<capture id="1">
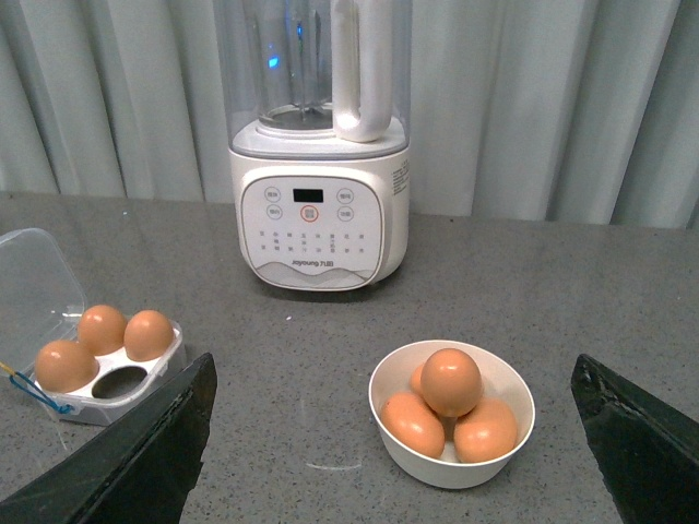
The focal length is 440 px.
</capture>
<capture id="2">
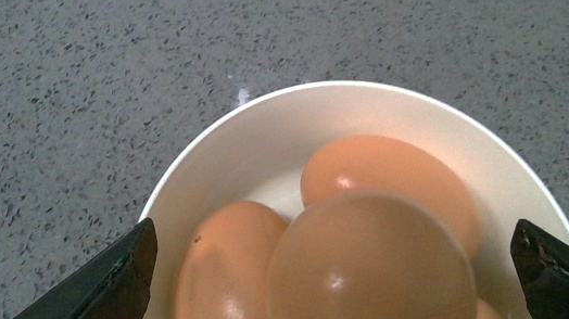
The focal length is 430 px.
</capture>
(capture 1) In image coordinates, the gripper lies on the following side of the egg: left.
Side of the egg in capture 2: right.
